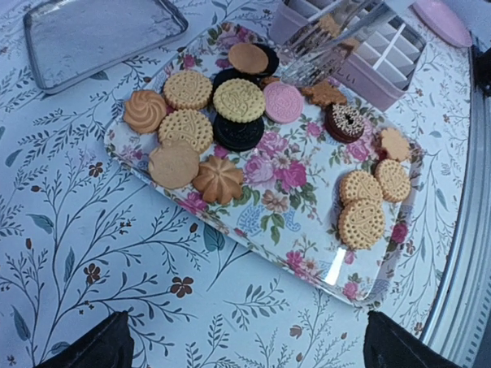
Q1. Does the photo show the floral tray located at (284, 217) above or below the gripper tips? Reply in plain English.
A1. The floral tray located at (284, 217) appears above the gripper tips in the photo.

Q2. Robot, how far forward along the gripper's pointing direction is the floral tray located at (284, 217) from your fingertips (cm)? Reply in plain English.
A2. The forward distance from the fingertips along the gripper's axis to the floral tray located at (284, 217) is 14.6 cm.

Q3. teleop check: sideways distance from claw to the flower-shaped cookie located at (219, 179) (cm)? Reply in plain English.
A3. The lateral offset of the flower-shaped cookie located at (219, 179) from the gripper fingertips is 2.3 cm to the left.

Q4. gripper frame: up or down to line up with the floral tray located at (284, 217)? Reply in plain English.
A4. For pointing at the floral tray located at (284, 217), the required vertical shift in the gripper's own frame is down.

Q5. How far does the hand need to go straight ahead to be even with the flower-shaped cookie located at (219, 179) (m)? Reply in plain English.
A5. Moving straight along its axis, the tool tip reaches the level of the flower-shaped cookie located at (219, 179) after 0.146 m.

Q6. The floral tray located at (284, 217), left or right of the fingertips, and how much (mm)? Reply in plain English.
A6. The left-right offset of the floral tray located at (284, 217) with respect to the end effector is 32 mm to the right.

